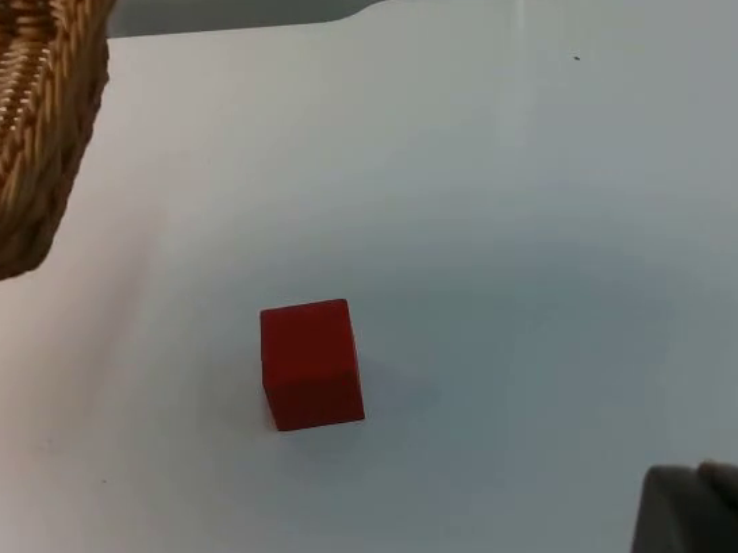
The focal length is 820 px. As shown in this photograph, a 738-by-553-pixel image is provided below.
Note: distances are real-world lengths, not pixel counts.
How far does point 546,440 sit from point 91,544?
24.1cm

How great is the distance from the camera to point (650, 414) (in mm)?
436

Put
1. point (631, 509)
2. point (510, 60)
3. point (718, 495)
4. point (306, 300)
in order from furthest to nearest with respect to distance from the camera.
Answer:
point (510, 60)
point (306, 300)
point (631, 509)
point (718, 495)

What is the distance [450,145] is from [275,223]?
14.6 centimetres

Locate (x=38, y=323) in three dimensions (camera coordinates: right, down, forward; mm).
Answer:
(-211, 30, 533)

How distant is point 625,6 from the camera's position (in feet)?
2.36

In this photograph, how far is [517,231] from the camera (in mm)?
545

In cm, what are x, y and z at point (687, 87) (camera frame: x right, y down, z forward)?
(24.2, -14.4, 63.3)

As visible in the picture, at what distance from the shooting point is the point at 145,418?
0.47 meters

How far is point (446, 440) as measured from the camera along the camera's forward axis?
43.9cm

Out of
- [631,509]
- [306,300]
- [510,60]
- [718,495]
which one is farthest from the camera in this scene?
[510,60]

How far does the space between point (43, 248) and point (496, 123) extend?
0.38m

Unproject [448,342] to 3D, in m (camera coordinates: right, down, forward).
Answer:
(0.047, 0.039, 0.486)

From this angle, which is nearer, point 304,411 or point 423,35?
point 304,411

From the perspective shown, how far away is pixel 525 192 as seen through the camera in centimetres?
57.0

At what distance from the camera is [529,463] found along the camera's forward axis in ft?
1.39

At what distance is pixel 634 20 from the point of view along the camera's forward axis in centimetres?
70.4

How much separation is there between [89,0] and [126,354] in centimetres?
22.7

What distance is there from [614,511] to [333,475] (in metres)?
0.14

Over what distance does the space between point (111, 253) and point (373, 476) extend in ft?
0.85

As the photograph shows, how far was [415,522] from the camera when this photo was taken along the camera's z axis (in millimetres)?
409

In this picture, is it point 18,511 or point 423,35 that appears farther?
point 423,35

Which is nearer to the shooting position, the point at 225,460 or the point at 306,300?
the point at 225,460
